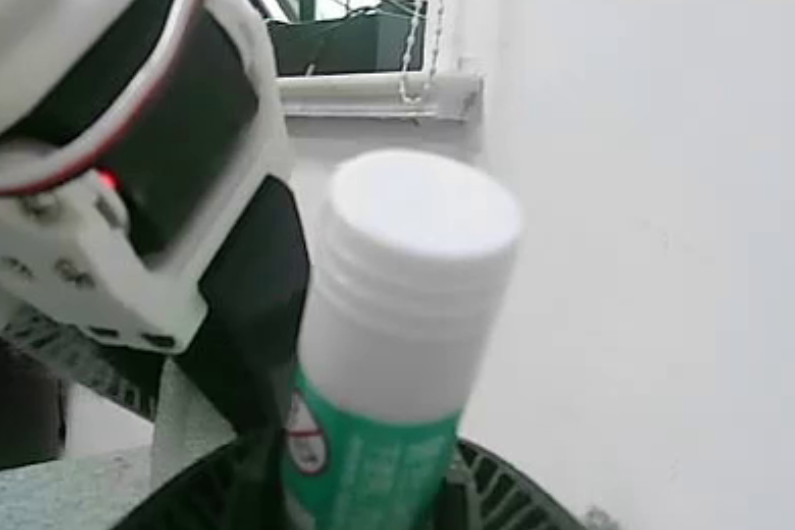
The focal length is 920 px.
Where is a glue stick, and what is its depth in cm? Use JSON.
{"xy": [392, 327], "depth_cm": 10.2}
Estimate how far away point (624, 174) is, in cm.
53.1
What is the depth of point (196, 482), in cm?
11.1
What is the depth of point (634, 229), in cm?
52.4
